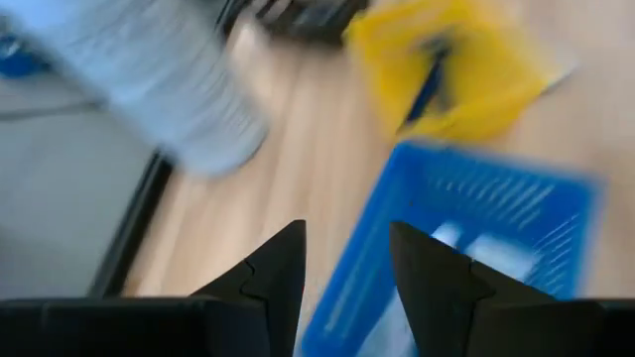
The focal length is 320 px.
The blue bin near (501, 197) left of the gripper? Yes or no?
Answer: No
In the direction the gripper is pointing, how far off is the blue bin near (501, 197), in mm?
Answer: 97 mm
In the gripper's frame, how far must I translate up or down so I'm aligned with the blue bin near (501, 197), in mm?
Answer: Down by 26 mm
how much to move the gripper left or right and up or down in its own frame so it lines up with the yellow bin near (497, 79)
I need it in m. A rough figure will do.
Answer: Right by 0.14 m and up by 0.04 m
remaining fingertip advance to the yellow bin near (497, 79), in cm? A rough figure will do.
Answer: 19 cm
